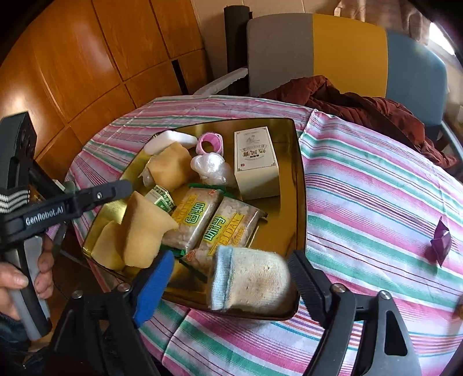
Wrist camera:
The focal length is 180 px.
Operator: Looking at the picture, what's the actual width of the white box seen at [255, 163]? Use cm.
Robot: Roughly 5.1 cm.
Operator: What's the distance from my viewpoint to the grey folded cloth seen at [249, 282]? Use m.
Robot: Depth: 0.122 m.
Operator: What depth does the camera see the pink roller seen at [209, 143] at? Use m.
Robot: Close to 0.257 m.
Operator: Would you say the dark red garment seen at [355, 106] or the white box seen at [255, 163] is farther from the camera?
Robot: The dark red garment is further.
